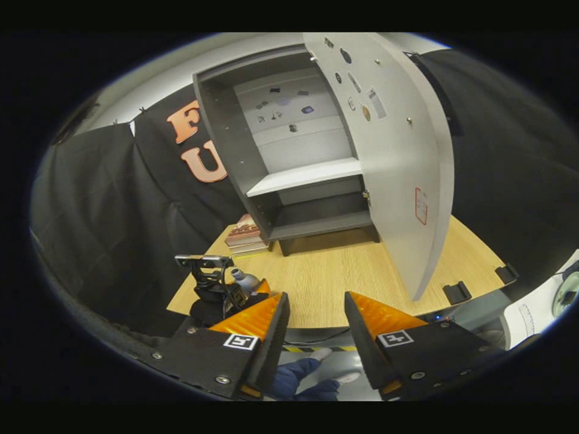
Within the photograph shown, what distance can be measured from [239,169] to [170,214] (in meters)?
0.841

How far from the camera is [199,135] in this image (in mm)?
915

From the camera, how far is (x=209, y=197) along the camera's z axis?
3.787 ft

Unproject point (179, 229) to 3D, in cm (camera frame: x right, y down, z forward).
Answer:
(-84.4, 8.3, 118.4)

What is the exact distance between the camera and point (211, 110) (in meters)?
0.463

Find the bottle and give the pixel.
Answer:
(243, 281)

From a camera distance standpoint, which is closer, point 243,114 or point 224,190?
point 243,114

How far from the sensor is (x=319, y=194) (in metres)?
0.999

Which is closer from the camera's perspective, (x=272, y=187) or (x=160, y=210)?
(x=272, y=187)

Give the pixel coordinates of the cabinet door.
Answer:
[401,156]

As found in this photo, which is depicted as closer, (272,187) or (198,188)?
(272,187)

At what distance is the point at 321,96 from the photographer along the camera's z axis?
67.9 cm

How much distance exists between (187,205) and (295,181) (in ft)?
2.939

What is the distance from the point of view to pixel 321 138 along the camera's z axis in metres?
0.812

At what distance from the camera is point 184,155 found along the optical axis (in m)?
0.949

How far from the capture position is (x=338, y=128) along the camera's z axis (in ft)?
2.524

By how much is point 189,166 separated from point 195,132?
0.848 feet

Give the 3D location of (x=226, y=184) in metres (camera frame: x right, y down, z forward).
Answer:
(-0.421, -0.251, 1.140)

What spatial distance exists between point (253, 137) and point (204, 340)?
92.7 cm
